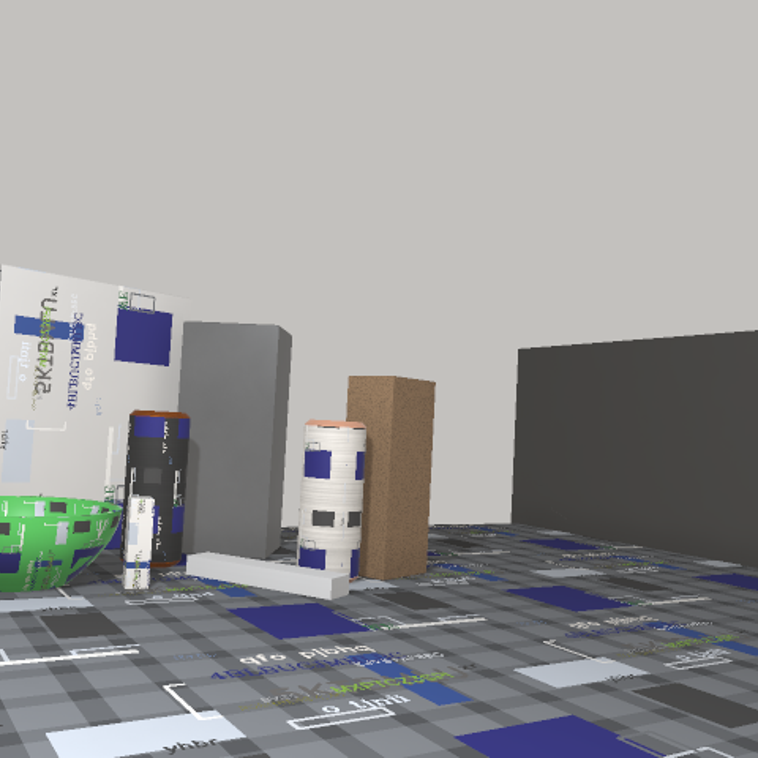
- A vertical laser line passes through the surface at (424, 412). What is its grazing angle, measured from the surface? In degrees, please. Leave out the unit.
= 0
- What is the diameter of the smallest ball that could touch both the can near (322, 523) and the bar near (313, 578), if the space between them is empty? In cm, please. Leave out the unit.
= 1.6
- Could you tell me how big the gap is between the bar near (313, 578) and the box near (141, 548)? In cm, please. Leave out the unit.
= 5.5
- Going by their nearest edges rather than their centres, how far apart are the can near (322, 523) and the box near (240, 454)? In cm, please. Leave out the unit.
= 7.5
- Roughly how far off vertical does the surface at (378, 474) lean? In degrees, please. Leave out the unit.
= 0
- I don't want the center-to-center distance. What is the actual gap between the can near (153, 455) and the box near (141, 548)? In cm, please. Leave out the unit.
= 6.8
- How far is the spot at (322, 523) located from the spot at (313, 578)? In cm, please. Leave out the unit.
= 6.1
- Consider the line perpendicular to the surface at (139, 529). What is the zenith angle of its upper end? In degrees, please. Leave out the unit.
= 90
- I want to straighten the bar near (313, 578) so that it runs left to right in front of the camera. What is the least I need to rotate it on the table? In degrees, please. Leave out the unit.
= 27
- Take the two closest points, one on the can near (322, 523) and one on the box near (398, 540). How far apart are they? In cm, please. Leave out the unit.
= 0.9
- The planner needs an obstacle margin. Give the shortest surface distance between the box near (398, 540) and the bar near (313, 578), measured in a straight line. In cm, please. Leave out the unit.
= 7.2
